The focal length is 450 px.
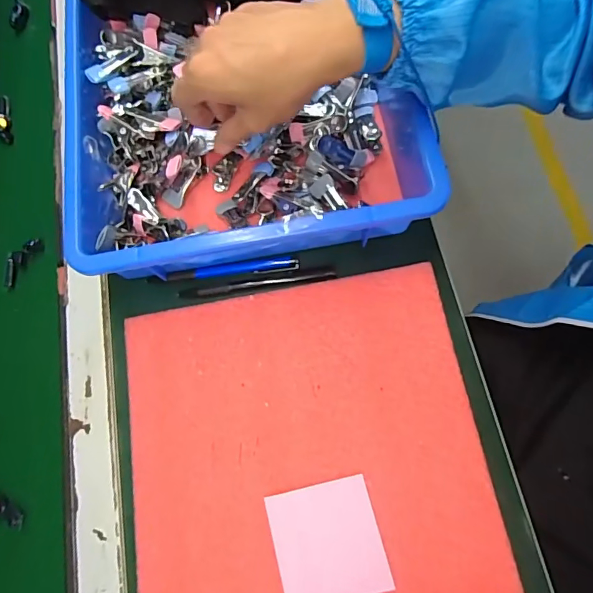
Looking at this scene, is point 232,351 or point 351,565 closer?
point 351,565

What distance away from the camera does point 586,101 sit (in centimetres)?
33.8

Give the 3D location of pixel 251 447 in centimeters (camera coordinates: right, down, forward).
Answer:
(-3.7, 11.7, 35.3)

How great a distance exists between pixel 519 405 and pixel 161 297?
0.390 m

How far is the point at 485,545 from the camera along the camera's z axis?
0.327m

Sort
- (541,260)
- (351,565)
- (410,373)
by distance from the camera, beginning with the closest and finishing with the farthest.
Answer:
(351,565) → (410,373) → (541,260)

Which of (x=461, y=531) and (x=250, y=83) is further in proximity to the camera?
(x=461, y=531)

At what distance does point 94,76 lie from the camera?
1.265ft

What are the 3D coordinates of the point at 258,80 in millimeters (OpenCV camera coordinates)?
(-26, -140, 287)

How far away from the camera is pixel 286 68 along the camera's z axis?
11.15 inches

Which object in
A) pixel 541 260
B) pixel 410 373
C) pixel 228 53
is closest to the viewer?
pixel 228 53

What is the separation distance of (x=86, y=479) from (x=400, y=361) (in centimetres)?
27.1

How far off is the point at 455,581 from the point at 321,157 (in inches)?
13.02

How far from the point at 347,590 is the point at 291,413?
12.3cm

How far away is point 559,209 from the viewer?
1.123 metres

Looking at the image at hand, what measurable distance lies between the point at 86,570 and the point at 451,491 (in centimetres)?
27.9

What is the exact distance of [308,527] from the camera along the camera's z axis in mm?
333

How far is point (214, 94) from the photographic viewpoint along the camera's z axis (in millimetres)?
302

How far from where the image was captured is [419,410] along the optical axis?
357 mm

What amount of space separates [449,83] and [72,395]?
1.238ft

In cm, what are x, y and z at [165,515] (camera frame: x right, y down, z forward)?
(-10.2, 16.6, 34.0)

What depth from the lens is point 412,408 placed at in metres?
0.358

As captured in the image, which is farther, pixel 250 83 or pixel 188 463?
pixel 188 463
